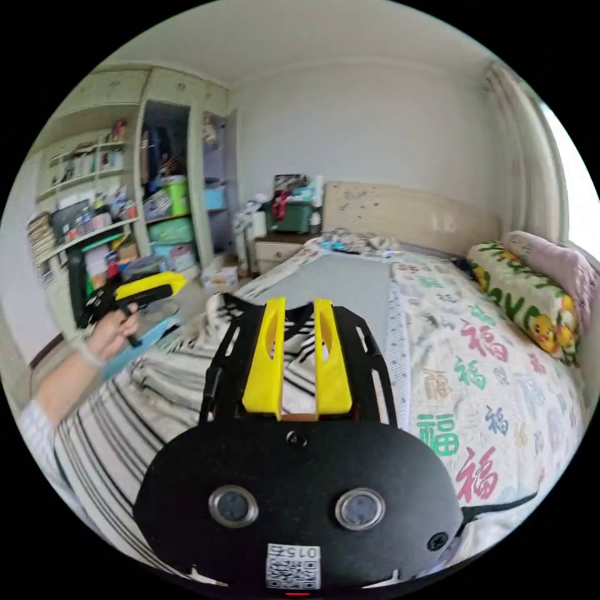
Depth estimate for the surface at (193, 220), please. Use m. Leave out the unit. 2.05
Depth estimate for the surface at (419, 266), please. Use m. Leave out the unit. 1.18
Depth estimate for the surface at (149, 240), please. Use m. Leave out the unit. 1.66
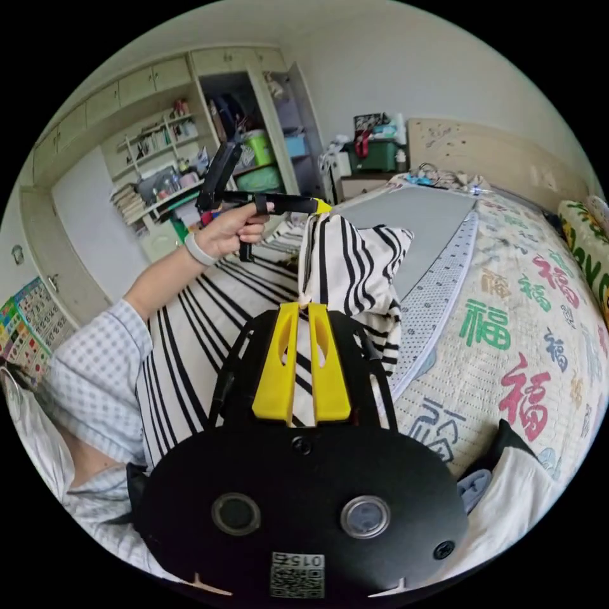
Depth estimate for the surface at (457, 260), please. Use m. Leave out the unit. 0.34
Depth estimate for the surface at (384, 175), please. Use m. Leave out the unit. 1.46
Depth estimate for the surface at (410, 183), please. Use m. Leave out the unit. 1.13
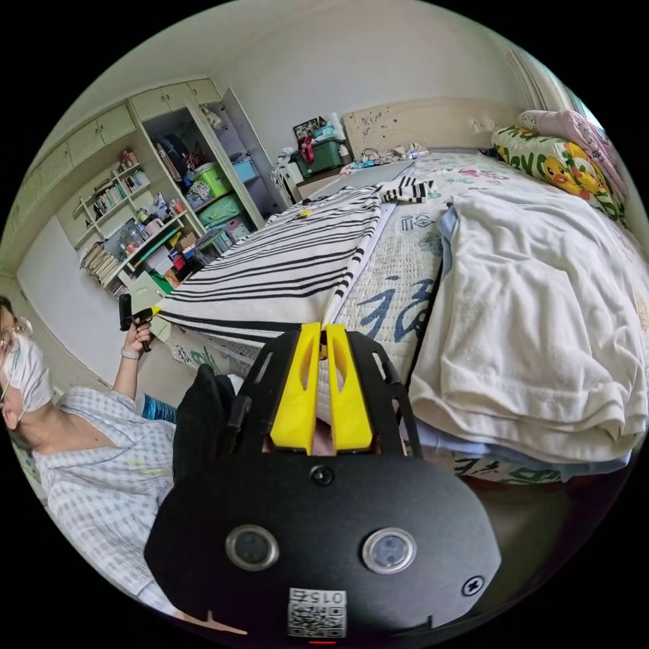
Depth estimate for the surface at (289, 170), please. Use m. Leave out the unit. 1.91
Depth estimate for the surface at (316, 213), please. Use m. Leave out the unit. 0.63
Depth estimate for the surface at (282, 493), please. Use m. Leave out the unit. 0.04
